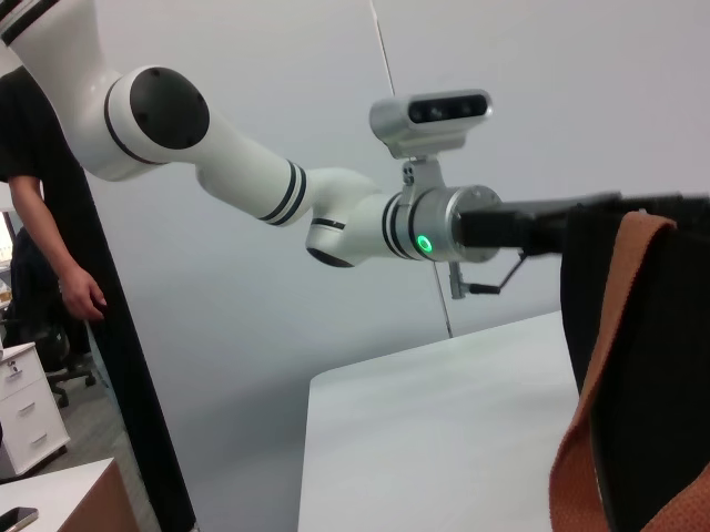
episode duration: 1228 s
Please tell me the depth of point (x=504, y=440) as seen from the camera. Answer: Approximately 550 millimeters.
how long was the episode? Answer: The episode lasted 1228 s.
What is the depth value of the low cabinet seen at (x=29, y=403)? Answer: Approximately 3137 millimeters.
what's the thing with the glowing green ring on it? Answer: It's the end of a white robot arm.
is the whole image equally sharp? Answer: No, the dark gripper area on the right looks blurrier than the white arm.
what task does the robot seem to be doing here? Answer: Holding up some dark and orange-brown cloth
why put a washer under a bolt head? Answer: It spreads the clamping load and protects the surface underneath.
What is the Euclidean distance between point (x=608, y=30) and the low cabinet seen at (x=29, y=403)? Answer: Approximately 3089 millimeters.
